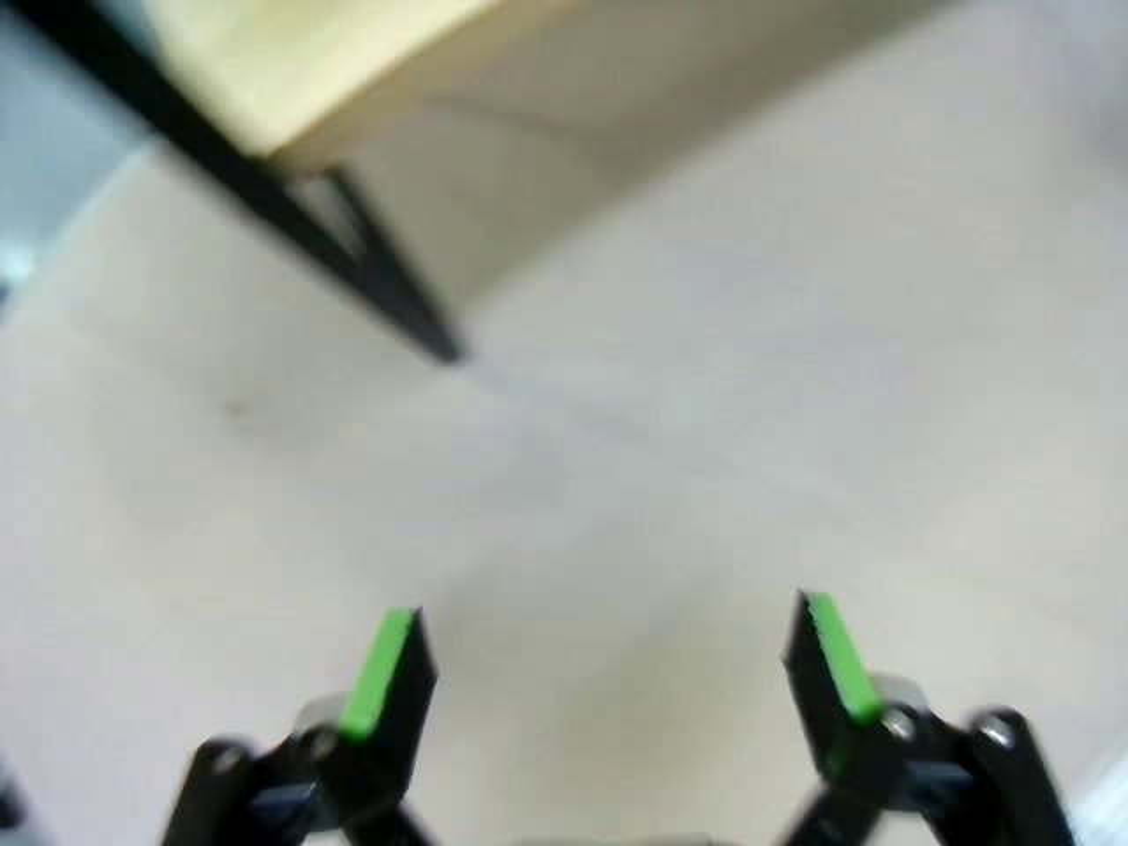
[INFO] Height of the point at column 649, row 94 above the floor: 0 millimeters.
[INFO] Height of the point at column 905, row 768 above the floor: 166 millimeters.
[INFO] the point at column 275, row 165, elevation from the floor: 156 millimeters.
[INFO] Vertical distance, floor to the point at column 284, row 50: 160 millimeters.
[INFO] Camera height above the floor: 250 millimeters.
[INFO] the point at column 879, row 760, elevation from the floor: 164 millimeters.
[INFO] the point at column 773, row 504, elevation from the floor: 0 millimeters.
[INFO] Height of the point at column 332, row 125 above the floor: 155 millimeters.
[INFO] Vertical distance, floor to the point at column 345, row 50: 160 millimeters.
